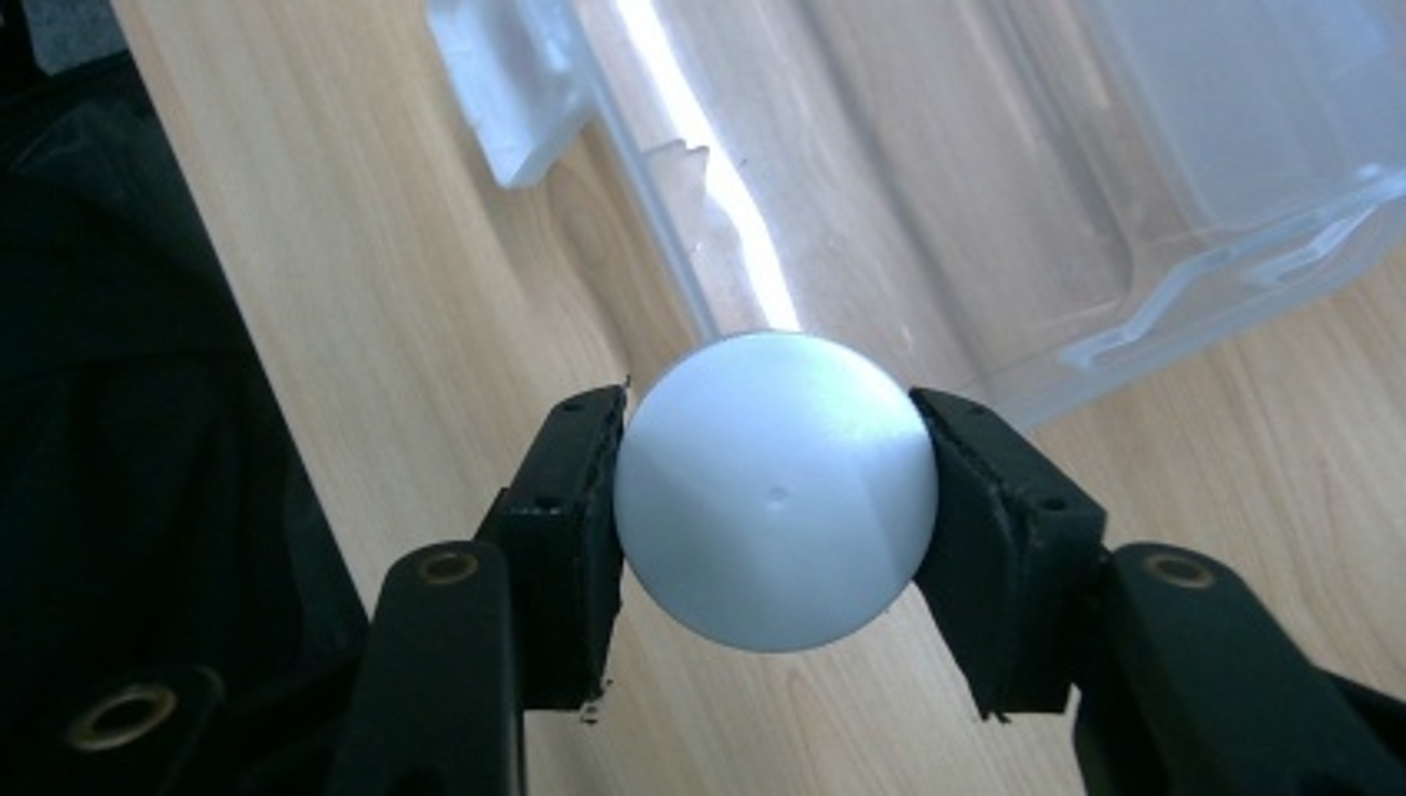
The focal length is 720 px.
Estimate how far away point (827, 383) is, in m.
0.09
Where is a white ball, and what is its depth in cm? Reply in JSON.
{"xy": [777, 469], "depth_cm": 8.6}
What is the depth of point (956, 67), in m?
0.29
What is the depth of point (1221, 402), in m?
0.28
